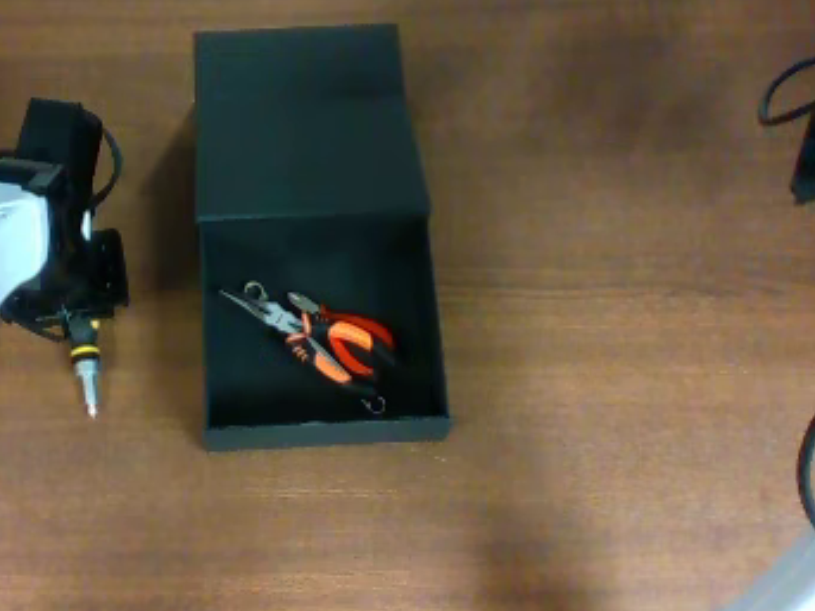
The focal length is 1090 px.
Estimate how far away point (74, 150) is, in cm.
78.2
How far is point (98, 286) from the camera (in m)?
0.856
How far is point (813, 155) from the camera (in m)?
0.746
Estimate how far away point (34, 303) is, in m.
0.853
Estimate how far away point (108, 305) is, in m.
0.851
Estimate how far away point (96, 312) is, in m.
0.871
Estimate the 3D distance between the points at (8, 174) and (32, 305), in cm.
19.6
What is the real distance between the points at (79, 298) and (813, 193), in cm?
53.5
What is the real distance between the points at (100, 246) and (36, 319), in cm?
7.7
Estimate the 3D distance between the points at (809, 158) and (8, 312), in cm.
59.6
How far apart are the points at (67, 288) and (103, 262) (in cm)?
5.8
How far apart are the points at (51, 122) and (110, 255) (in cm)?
13.9
